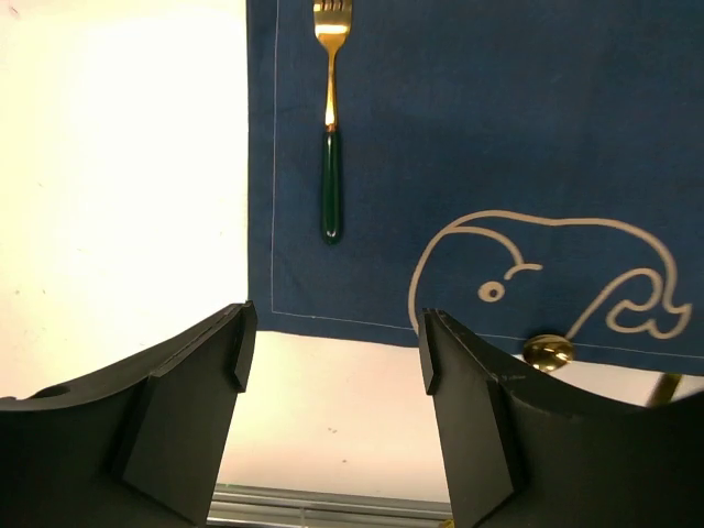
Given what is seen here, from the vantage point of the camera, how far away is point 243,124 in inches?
12.03

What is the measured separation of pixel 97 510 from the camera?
0.069 meters

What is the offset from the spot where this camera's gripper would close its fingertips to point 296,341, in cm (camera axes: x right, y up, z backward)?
(-4.2, -4.6, -22.3)

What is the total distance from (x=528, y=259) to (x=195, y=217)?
0.261 metres

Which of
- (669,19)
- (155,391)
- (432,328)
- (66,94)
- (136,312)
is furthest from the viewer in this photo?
(136,312)

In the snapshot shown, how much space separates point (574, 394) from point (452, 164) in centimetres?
25.6

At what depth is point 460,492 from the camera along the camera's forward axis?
104mm

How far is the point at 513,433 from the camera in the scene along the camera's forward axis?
0.230ft

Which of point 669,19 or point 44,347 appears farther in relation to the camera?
point 44,347

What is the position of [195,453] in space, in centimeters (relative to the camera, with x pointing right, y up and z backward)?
(-3.8, -4.5, -10.3)

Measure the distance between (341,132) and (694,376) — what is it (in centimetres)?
36.8

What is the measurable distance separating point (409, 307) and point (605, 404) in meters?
0.284

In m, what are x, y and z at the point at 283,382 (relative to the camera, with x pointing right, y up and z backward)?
(-0.062, -0.103, -0.389)

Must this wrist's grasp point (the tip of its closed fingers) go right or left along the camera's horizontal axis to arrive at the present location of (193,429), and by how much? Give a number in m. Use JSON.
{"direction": "left", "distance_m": 0.031}

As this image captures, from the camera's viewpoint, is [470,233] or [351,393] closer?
[470,233]

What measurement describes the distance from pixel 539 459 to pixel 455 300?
297 mm

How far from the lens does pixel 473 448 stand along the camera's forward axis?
9.2 cm

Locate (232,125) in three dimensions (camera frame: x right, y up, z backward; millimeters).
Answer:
(-85, 101, -306)

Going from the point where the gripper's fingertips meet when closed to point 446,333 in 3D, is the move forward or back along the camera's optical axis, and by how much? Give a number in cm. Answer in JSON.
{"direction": "back", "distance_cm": 2.9}

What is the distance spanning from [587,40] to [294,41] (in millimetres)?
192

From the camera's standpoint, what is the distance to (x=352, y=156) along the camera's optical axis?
311mm

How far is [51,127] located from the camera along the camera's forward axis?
1.019ft

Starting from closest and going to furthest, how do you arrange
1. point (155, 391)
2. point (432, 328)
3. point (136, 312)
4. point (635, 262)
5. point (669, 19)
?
point (155, 391)
point (432, 328)
point (669, 19)
point (635, 262)
point (136, 312)

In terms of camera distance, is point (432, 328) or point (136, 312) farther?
point (136, 312)

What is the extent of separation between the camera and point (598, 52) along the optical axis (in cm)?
28.0

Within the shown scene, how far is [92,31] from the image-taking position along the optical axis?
286mm

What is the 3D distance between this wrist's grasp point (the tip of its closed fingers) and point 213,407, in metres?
0.050
